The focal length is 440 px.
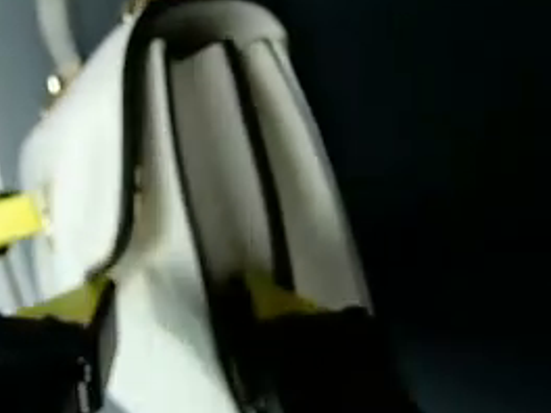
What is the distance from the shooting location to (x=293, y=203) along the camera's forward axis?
0.382 ft

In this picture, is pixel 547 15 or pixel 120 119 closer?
pixel 547 15

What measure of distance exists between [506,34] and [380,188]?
0.162ft

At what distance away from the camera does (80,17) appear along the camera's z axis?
0.740ft

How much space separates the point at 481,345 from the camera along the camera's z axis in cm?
10.0

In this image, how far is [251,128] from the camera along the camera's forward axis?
0.110 metres

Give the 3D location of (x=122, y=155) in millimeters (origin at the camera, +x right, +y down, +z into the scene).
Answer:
(-37, -12, 103)

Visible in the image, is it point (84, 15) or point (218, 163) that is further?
point (84, 15)

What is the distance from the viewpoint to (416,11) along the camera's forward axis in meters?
0.086

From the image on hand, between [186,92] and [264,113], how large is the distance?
21 mm

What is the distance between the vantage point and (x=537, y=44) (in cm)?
7.0

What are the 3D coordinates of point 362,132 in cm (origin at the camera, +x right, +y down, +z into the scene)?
(2.2, -1.8, 10.9)

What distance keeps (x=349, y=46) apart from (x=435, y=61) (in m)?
0.024

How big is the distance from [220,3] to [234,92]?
26 mm

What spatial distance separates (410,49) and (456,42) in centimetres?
1.2

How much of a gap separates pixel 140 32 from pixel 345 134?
5.9cm

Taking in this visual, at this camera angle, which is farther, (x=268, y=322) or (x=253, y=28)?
(x=253, y=28)

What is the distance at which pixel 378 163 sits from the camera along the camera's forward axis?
10.9 centimetres

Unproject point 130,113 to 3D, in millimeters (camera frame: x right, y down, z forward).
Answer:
(-36, -23, 103)

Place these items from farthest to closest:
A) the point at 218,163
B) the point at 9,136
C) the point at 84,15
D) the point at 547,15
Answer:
the point at 9,136 → the point at 84,15 → the point at 218,163 → the point at 547,15

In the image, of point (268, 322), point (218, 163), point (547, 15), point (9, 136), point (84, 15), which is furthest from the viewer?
point (9, 136)

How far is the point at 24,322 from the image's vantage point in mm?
79

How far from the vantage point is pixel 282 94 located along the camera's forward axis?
0.114 meters
